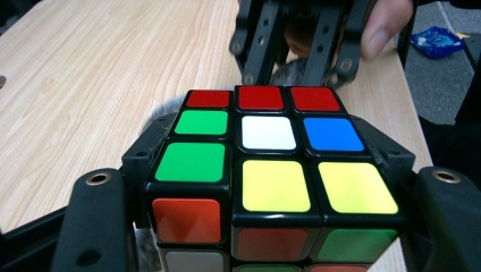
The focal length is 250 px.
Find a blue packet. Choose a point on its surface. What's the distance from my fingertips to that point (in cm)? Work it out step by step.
Where the fingertips would meet: at (262, 140), depth ≈ 11.2 cm
Blue packet: at (437, 42), depth ≈ 114.6 cm
Ahead = object depth - fingertip depth = 114.6 - 11.2 = 103.4 cm
Right of the fingertips ≈ 91.3 cm
Down from the fingertips ≈ -44.2 cm
Straight-line distance = √(ahead² + right² + down²) = √(103.4² + 91.3² + (-44.2)²) = 144.8 cm
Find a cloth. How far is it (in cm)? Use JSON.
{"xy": [289, 70], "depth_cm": 14.3}
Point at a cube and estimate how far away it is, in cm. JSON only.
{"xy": [267, 164], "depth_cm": 7.3}
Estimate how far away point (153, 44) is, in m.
0.34
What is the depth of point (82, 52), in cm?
35.1
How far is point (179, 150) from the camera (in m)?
0.07
